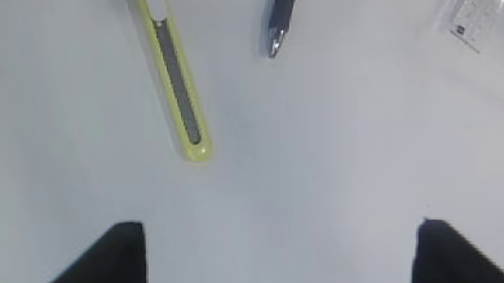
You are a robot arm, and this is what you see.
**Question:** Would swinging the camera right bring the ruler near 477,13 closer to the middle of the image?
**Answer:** Yes.

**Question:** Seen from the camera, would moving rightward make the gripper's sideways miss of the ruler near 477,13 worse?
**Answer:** No.

